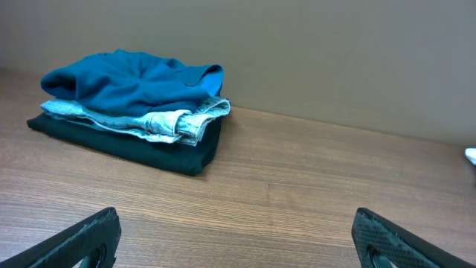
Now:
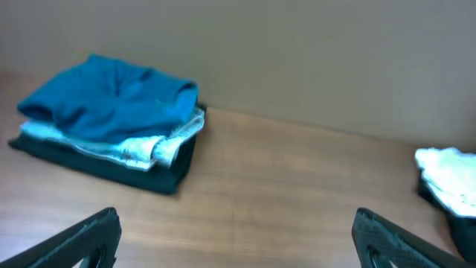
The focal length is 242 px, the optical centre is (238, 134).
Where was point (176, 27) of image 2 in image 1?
[200, 19]
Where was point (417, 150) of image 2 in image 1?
[466, 150]
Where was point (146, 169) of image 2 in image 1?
[170, 142]
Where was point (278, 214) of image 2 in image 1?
[320, 200]
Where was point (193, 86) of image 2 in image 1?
[219, 70]
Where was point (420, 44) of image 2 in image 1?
[455, 23]
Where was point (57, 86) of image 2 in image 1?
[82, 63]
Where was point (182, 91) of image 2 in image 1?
[207, 74]
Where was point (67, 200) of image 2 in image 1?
[82, 175]
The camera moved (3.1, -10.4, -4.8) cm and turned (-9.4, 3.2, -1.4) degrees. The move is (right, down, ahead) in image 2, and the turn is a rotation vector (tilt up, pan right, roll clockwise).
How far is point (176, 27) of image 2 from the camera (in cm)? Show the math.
Match in image 1: (200, 19)
Lens distortion: small
Corrected for the turn = (200, 19) rotated by (9.4, -3.2, 1.4) degrees = (185, -37)
Disparity in y = -37 − 27 = -64 px
Pixels from centre = -37 − 134 = -171 px
Depth = (focal length × move down − pixels from centre × move ahead) / disparity = (242 × (-10.4) − (-171) × (-4.8)) / (-64) = (-2516.8 − 820.8) / (-64) = -3337.6 / (-64) = 52.1 cm
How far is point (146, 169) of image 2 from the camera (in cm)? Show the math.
Match in image 1: (170, 142)
Lens distortion: small
Corrected for the turn = (170, 142) rotated by (9.4, -3.2, 1.4) degrees = (155, 100)
Disparity in y = 100 − 169 = -69 px
Pixels from centre = 100 − 134 = -34 px
Depth = (focal length × move down − pixels from centre × move ahead) / disparity = (242 × (-10.4) − (-34) × (-4.8)) / (-69) = (-2516.8 − 163.2) / (-69) = -2680 / (-69) = 38.8 cm
